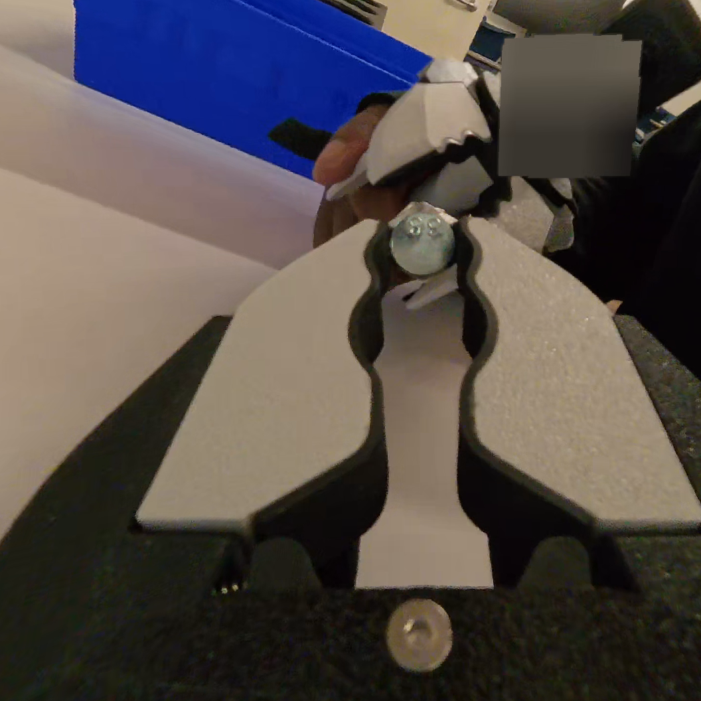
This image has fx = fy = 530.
distance camera the blue bin near (215,58)
1: 36 cm
2: 9 cm
3: 22 cm
4: 14 cm
1
Determine the additional camera distance of the surface at (247,98) over the silver bolt near (423,245).
1: 26 cm
2: 50 cm
1
Where along the depth axis is the surface at (81,293), counting from the camera?
1: 6 cm
2: 9 cm
3: 15 cm
4: 24 cm
4
distance from the blue bin near (215,58) to the silver bolt near (423,245)?
1: 17 cm
2: 32 cm
2
The surface at (347,562) or the surface at (549,345): which one is farther away from the camera?
1: the surface at (549,345)
2: the surface at (347,562)
2
camera to the surface at (156,404) distance pls
1: 15 cm
2: 9 cm
3: 5 cm
4: 3 cm
2
Checking: how far is the surface at (510,309) from my camera right now?
1: 20 cm
2: 9 cm
3: 4 cm
2
Could you estimate how far the surface at (255,497) is from the camera?
1: 5 cm
2: 7 cm
2
